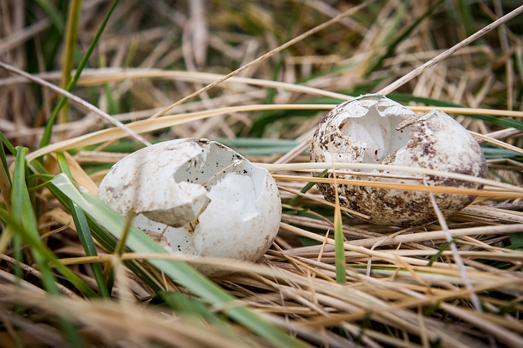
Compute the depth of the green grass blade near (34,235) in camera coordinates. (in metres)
0.123 m
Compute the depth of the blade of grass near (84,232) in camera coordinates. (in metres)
0.136 m
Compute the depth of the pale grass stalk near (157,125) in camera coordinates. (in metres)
0.179 m
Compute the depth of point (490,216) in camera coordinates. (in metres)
0.149 m
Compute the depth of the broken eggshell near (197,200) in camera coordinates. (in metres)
0.128 m
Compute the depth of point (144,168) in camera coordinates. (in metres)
0.132 m
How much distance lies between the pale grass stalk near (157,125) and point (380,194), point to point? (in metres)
0.091 m
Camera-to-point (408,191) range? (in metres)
0.135 m
